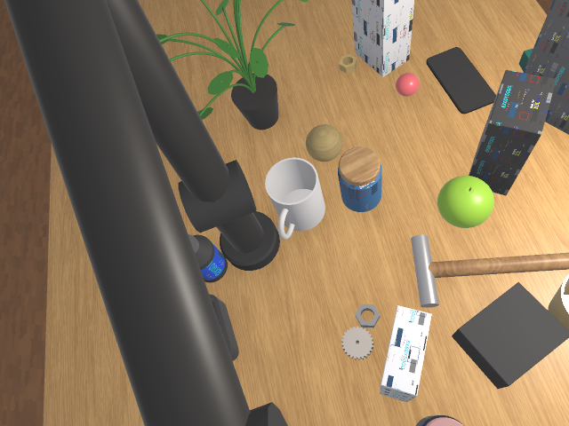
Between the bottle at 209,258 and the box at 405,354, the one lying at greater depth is the bottle.
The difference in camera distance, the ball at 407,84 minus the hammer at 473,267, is 148 mm.
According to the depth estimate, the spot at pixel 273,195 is 741 mm from the camera.
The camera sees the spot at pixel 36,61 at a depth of 255 mm.
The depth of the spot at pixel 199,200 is 572 mm.
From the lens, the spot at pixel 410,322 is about 493 mm away.
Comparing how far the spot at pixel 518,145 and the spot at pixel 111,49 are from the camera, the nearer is the spot at pixel 111,49.
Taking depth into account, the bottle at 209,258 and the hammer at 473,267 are 403 mm apart.
